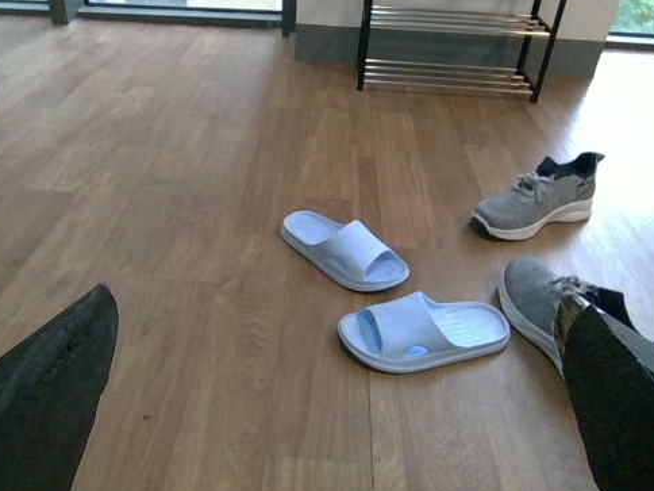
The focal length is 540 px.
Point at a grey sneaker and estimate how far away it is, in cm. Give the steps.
Pixel: (556, 194)
Edges: (473, 218), (594, 179)
Size in the image = √((594 − 473)² + (218 − 179)²) = 127 px
Actual size ≈ 23.3 cm
Distance from the camera = focal length × actual size ÷ size in the image = 540 × 23.3 ÷ 127 = 99.1 cm
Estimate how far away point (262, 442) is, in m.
0.611
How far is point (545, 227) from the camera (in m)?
0.963
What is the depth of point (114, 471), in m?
0.575
